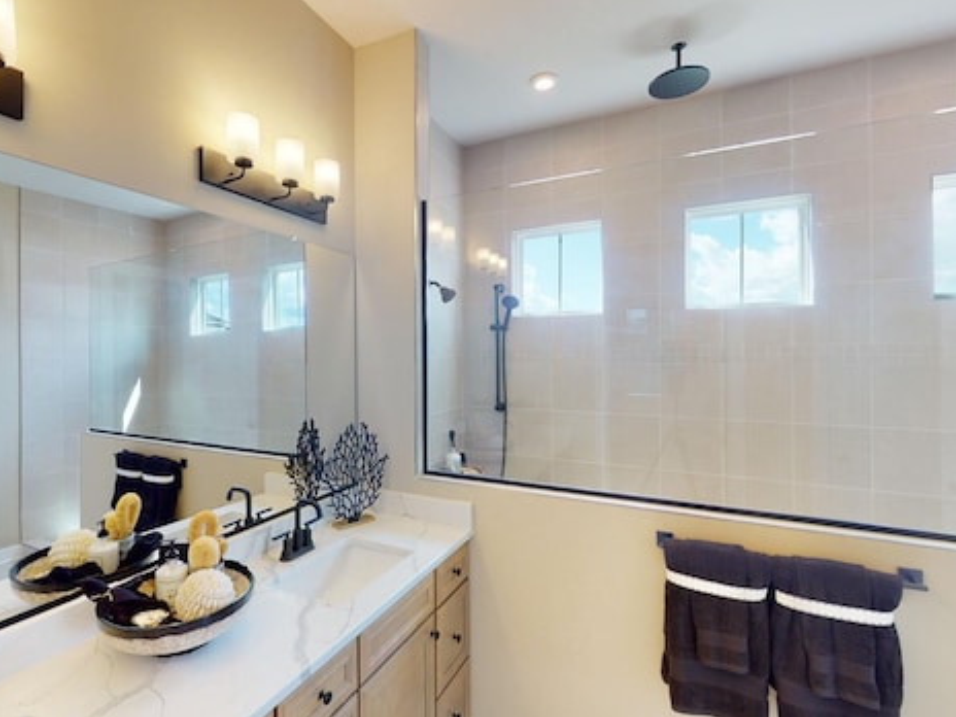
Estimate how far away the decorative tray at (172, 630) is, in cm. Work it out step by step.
Edge pixels: (98, 628), (255, 578)
True span ≈ 35.3 cm
Span in pixels = √((255 − 98)² + (628 − 578)²) = 165 px
Focal length ≈ 490 px
Depth = focal length × true span / span in pixels = 490 × 35.3 / 165 = 104.8 cm
